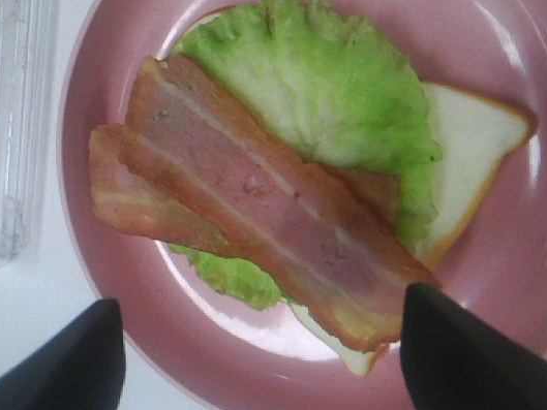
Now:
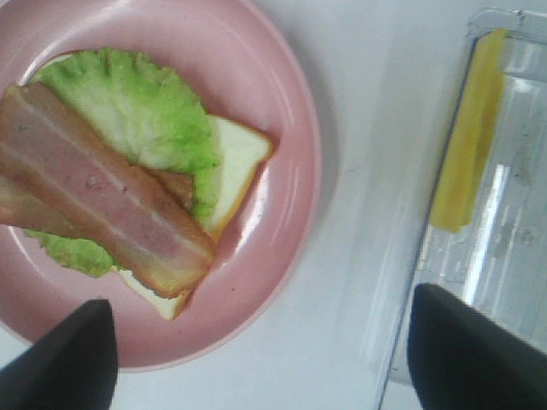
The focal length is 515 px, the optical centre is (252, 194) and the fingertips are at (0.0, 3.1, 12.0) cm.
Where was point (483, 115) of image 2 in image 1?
out of view
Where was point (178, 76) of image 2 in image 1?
[373, 28]
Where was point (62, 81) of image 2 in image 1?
[210, 49]
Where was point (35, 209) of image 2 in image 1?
[182, 218]
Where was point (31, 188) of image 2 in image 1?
[176, 192]
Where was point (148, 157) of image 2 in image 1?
[328, 149]
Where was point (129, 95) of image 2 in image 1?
[301, 62]
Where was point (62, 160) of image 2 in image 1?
[213, 156]
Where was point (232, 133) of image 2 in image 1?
[462, 110]
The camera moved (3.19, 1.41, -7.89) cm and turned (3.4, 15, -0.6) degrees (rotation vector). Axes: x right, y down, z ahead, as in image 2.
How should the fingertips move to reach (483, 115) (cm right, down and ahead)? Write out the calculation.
Match in image 1: out of view, so can't triangulate
Depth by eye ≈ 21.5 cm
Right of the camera = (x − centre x) × depth ÷ focal length = (483 − 252) × 21.5 ÷ 515 = 9.6 cm
Down from the camera = (y − centre y) × depth ÷ focal length = (115 − 194) × 21.5 ÷ 515 = -3.3 cm
From the fingertips = (right, down, depth) − fingertips = (9.6, -3.3, 21.5) − (0.0, 3.1, 12.0) = (9.6, -6.4, 9.5) cm
Is that point where the fingertips would close? no
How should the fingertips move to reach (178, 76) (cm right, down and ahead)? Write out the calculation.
Match in image 1: (373, 28)
Lens distortion: small
Without the rotation = (373, 28) rotated by (-3.4, -15, 0.6) degrees = (237, 66)
Disparity in x = 237 − 178 = 59 px
Pixels from centre = 237 − 252 = -15 px
Depth = (focal length × move right − pixels from centre × move ahead) ÷ disparity = (515 × 3.19 − (-15) × (-7.89)) ÷ 59 = (1642.85 − 118.35) ÷ 59 = 1524.5 ÷ 59 = 25.8 cm
Right of the camera = (x − centre x) × depth ÷ focal length = (178 − 252) × 25.8 ÷ 515 = -3.7 cm
Down from the camera = (y − centre y) × depth ÷ focal length = (76 − 194) × 25.8 ÷ 515 = -5.9 cm
From the fingertips = (right, down, depth) − fingertips = (-3.7, -5.9, 25.8) − (0.0, 3.1, 12.0) = (-3.7, -9.0, 13.8) cm
Is that point where the fingertips would close? no
